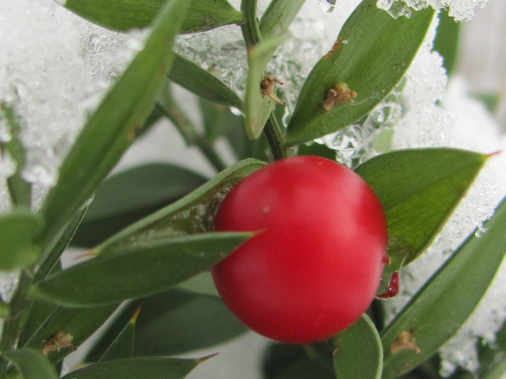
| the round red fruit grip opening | 0.5 inches |
